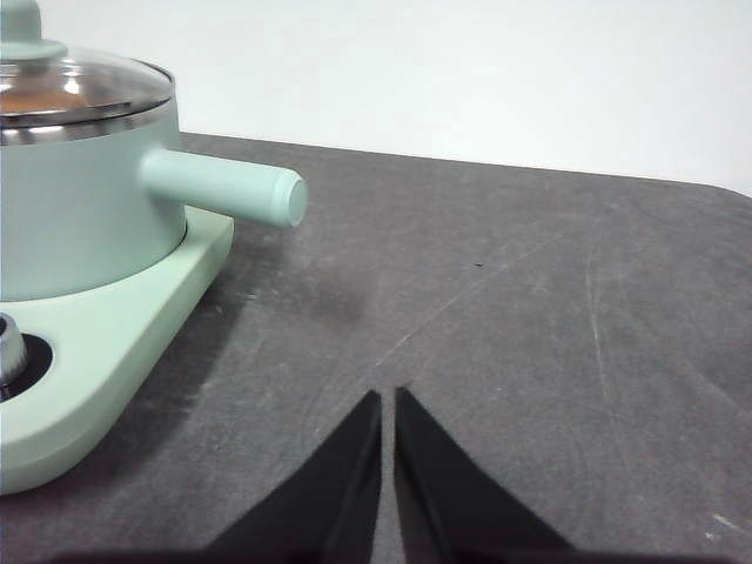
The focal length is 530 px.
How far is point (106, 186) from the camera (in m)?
0.264
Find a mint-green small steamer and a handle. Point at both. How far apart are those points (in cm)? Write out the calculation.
Mint-green small steamer: pixel (115, 226), depth ~ 27.6 cm
Handle: pixel (256, 193), depth ~ 26.4 cm
Offset in the image plane ~ 7.7 cm
Depth offset = 27.6 - 26.4 = 1.2 cm
Straight-line distance = sqrt(offset in the image plane**2 + depth offset**2) = sqrt(7.7**2 + 1.2**2) = 7.8 cm
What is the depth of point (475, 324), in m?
0.382
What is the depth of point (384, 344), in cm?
35.2
